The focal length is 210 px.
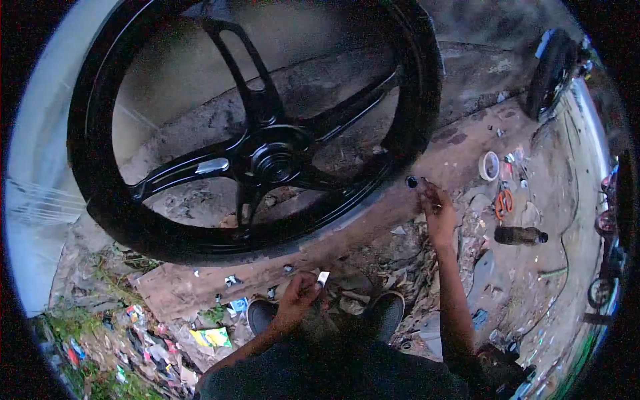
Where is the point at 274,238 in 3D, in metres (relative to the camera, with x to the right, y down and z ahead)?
(-0.093, 0.075, 0.404)

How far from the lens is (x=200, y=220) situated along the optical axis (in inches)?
18.74

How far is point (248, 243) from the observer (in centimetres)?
39.3

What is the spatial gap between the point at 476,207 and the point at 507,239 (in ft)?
0.758

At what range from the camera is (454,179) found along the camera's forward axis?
0.501 metres

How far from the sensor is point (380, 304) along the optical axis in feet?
1.699

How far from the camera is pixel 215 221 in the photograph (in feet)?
1.657

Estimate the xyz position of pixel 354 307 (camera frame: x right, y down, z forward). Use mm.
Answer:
(96, 302, 520)

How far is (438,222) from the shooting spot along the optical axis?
0.405m

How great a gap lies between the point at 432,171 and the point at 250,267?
0.535 m

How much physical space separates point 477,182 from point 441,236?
1.012ft

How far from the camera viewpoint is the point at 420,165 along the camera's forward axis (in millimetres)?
486

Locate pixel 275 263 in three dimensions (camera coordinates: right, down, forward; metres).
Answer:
(-0.112, 0.155, 0.487)

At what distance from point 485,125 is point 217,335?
44.59 inches

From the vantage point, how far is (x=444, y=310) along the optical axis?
330 millimetres

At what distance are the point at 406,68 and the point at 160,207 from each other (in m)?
0.580

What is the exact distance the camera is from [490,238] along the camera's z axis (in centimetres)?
52.3
